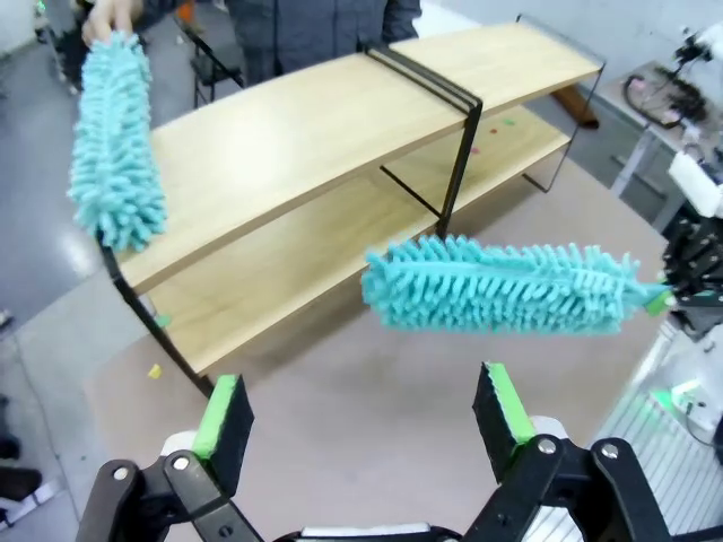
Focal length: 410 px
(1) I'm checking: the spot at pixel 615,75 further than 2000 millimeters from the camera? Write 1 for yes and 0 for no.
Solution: 1
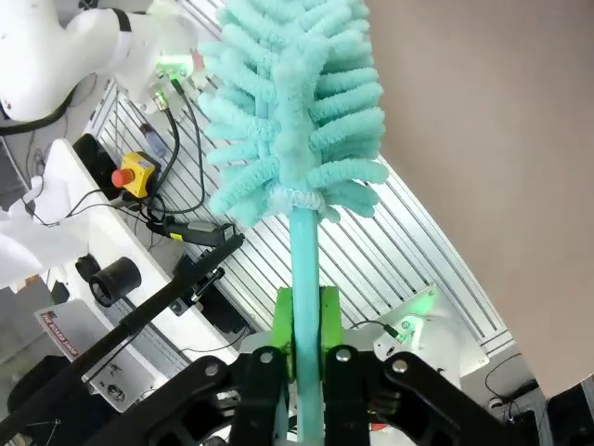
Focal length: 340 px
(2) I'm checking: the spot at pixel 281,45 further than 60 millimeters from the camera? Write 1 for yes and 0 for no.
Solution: 1
